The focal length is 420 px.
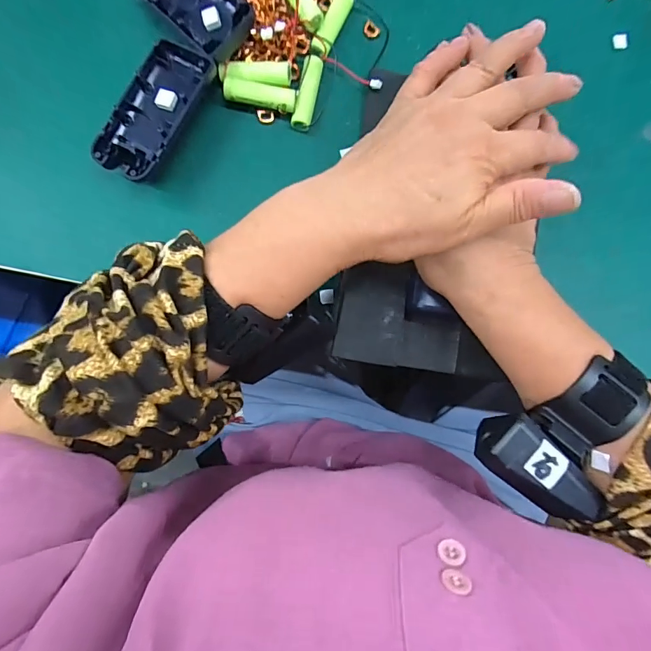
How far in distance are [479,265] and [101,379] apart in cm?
20.3

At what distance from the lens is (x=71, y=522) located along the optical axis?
0.580 ft

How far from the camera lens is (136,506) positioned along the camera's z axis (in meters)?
0.197

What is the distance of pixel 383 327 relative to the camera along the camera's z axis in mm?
281

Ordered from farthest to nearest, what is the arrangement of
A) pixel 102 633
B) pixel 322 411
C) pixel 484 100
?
pixel 322 411 → pixel 484 100 → pixel 102 633

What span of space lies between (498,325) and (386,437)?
22.3cm

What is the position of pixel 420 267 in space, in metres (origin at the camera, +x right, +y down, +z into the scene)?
(0.059, -0.036, 0.257)

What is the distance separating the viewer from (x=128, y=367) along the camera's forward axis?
0.631ft

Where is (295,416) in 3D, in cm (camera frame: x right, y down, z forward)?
(-3.4, 10.2, 46.9)

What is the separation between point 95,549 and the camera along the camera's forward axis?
160 millimetres

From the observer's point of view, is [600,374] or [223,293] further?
[600,374]

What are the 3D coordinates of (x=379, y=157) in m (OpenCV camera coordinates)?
(0.027, -0.085, 0.210)

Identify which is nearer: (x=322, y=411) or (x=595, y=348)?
(x=595, y=348)

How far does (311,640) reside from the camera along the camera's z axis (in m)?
0.144

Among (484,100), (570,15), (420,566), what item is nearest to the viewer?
(420,566)

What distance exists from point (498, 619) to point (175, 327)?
0.182 metres

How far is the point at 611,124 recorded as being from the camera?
34.2 cm

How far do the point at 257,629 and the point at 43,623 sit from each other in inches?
2.64

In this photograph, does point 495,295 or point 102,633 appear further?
point 495,295

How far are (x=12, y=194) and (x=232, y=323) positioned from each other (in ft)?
0.674

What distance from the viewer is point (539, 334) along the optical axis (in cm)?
22.9

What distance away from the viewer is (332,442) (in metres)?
0.416

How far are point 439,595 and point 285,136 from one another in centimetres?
29.9
